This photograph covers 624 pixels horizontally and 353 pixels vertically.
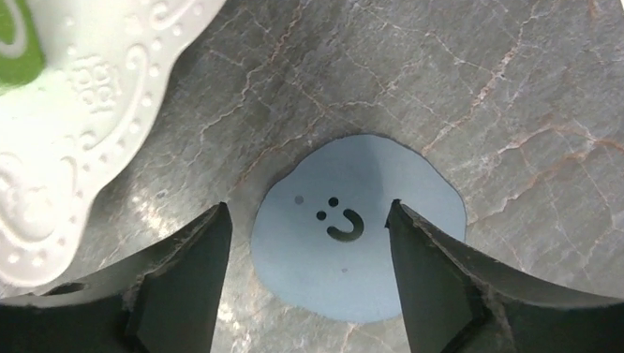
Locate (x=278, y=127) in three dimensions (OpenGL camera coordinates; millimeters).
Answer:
(-13, 19, -158)

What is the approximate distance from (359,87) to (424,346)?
9.4 cm

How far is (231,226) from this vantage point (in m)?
0.154

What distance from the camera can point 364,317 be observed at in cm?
18.2

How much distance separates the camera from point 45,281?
140 millimetres

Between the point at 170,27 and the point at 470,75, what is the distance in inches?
4.43

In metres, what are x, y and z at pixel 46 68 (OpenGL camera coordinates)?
(-0.093, 0.038, -0.140)

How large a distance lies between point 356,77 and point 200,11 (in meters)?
0.061

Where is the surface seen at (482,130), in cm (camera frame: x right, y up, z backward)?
(7.0, 1.9, -16.4)

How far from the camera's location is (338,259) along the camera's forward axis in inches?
6.88

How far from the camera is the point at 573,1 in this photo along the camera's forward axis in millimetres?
153

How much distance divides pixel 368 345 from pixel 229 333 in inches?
2.49

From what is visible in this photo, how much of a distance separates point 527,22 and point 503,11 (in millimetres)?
11

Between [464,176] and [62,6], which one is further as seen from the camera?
[464,176]

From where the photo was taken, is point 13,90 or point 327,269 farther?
point 327,269

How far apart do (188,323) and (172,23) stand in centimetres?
9.2

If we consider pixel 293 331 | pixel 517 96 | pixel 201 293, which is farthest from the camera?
pixel 293 331

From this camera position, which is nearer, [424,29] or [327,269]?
[424,29]

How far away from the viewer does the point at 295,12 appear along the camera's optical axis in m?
0.147

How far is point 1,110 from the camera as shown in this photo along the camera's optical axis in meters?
0.141

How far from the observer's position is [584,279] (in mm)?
186

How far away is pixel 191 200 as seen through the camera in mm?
164

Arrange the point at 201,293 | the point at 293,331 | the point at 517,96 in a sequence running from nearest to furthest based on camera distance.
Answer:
the point at 201,293 < the point at 517,96 < the point at 293,331
